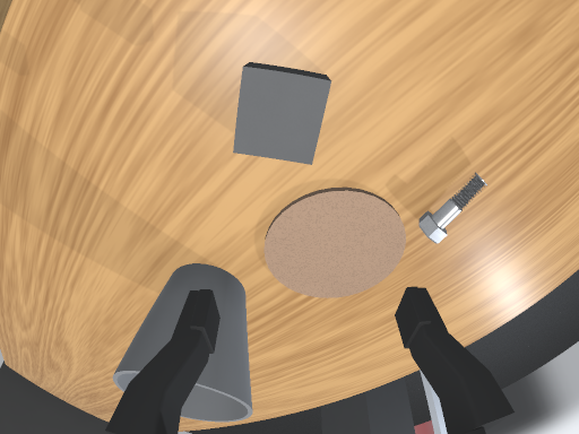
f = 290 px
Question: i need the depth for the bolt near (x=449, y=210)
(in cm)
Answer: 16.2 cm

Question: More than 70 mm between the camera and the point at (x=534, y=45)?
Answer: yes

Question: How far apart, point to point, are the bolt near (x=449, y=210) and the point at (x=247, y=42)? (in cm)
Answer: 14.9 cm

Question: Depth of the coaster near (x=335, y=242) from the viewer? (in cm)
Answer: 18.9 cm

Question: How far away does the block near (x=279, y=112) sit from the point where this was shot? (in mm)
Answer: 124 mm

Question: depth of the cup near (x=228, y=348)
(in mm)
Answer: 158 mm

